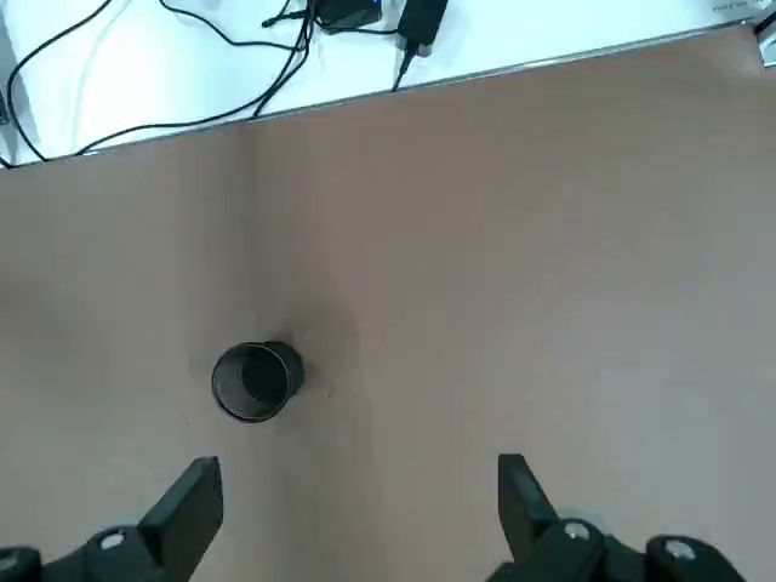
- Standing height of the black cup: 7.8 cm
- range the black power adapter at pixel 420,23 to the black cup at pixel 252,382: 51.5 cm
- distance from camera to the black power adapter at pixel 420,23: 60.6 cm
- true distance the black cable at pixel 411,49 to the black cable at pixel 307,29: 14.9 cm
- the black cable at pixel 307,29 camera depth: 64.6 cm
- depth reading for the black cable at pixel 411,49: 63.0 cm
